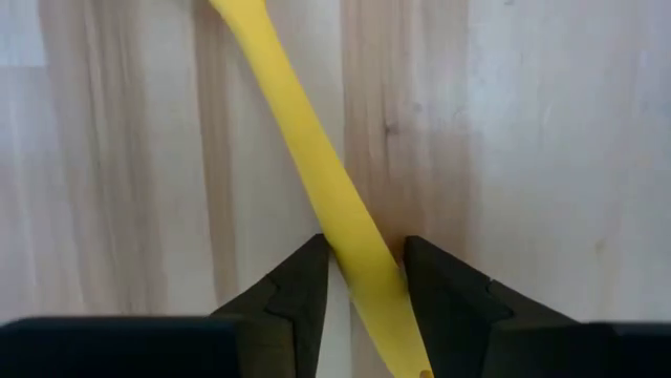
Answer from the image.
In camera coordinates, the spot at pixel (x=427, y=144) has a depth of 0.097 m.
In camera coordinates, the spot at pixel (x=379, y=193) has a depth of 0.099 m.
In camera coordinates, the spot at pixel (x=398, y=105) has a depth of 0.095 m.
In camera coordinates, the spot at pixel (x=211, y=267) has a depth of 0.099 m.
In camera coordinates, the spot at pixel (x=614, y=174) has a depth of 0.102 m.
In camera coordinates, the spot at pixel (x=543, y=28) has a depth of 0.094 m.
